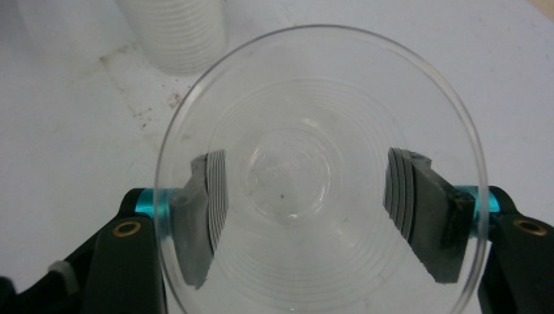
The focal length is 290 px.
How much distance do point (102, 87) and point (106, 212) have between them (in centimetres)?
9.8

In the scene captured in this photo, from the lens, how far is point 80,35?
0.23m

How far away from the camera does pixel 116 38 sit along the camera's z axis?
23.2 cm

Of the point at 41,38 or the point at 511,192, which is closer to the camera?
the point at 511,192

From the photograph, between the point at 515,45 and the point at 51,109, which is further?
the point at 515,45

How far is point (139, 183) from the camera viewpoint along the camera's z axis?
0.19 metres

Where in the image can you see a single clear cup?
(320, 98)

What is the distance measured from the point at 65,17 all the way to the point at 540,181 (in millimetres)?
393

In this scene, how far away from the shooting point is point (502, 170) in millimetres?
206

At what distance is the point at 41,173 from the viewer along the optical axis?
0.624 feet

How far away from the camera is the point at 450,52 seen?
24.2cm

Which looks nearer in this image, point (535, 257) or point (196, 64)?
point (535, 257)

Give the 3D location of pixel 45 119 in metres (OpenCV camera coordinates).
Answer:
(-0.167, -0.027, 0.204)

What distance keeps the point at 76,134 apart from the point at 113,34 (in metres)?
0.09

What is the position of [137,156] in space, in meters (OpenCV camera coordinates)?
(-0.097, 0.000, 0.197)

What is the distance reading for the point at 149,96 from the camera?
0.21m

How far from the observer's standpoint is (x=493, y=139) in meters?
0.21

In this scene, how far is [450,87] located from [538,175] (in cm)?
9.0
